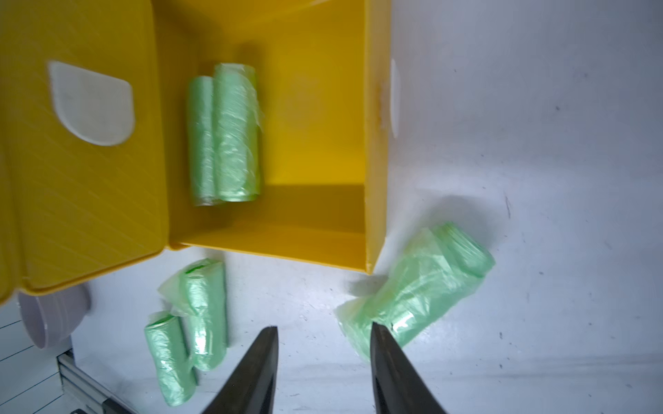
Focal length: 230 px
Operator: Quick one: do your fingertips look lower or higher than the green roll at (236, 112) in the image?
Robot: lower
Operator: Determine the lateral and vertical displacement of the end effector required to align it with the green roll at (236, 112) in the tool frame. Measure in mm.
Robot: left: 74; up: 67
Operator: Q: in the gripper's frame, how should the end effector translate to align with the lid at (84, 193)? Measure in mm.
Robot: left: 141; up: 34
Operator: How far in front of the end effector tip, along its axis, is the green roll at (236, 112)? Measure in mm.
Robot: 141
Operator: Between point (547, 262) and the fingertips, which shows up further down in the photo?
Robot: the fingertips
